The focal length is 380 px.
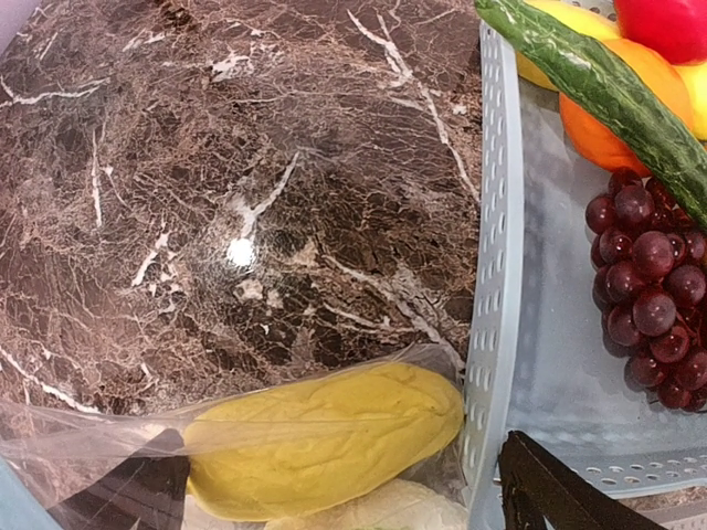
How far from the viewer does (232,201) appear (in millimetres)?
211

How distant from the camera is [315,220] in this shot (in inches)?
7.99

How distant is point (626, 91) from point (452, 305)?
0.129 m

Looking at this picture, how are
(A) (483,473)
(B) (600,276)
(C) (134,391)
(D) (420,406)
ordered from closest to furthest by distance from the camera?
(A) (483,473)
(D) (420,406)
(B) (600,276)
(C) (134,391)

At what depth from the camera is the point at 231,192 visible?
0.212 metres

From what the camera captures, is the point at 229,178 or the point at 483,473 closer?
the point at 483,473

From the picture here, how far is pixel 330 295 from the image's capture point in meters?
0.194

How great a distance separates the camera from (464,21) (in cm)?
22.0

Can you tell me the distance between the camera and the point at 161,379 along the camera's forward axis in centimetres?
19.6

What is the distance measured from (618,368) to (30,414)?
0.391m

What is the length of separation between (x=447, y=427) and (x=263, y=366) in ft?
0.333

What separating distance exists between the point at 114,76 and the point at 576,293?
0.365 m

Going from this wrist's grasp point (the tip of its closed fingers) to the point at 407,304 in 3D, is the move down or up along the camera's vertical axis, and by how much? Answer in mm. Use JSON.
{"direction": "up", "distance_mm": 32}

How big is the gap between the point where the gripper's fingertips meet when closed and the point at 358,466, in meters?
0.017

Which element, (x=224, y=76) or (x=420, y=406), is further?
(x=224, y=76)

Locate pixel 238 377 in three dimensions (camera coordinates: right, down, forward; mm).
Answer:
(-56, 59, 191)

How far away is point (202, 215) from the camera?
0.693 ft

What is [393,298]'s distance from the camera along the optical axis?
0.625ft

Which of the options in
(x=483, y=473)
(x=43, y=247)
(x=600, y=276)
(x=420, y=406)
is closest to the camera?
(x=483, y=473)

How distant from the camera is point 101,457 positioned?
197mm

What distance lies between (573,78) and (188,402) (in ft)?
0.784

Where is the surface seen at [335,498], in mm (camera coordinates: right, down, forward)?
(-2, 72, 102)

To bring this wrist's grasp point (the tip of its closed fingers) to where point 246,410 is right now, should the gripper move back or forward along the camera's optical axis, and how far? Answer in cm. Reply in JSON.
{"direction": "forward", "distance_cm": 1.9}

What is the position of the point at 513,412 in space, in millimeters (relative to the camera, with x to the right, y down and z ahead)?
(87, 75, 170)

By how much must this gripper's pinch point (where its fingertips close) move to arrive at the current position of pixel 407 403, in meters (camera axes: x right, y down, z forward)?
(0.022, -0.004, 0.031)

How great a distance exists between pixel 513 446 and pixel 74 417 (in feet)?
0.844

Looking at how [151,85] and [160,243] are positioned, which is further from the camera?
[151,85]
